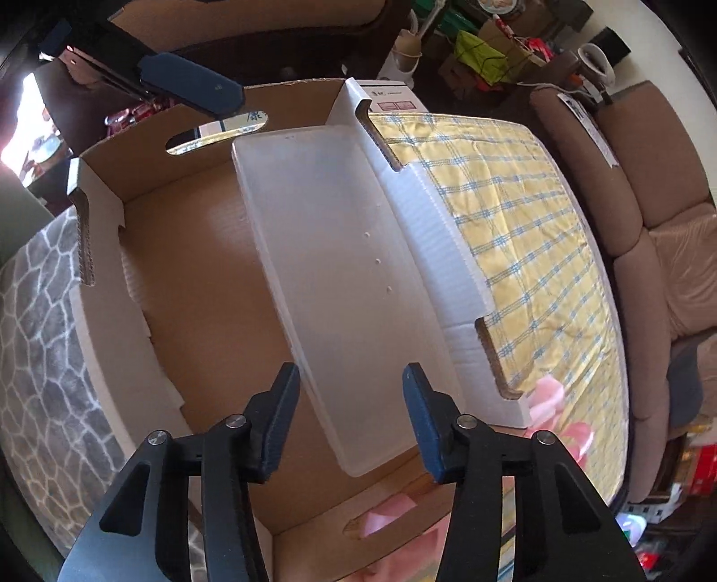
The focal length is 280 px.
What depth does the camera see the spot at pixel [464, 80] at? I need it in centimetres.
82.9

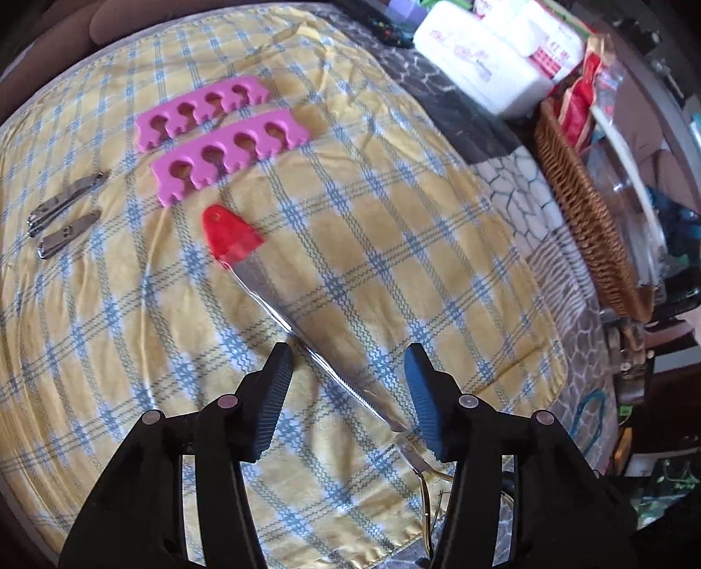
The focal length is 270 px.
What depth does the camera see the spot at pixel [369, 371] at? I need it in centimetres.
13.2

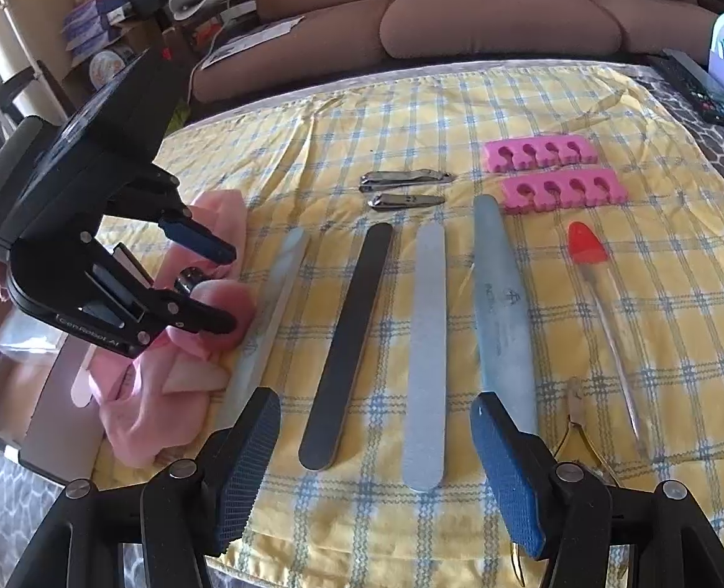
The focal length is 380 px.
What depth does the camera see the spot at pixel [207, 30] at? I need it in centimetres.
106.0

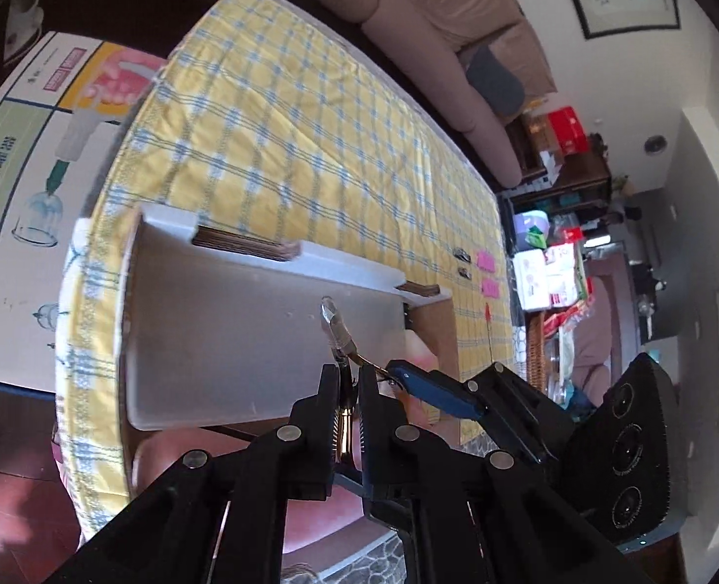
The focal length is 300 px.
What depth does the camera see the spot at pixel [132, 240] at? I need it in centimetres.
8.5

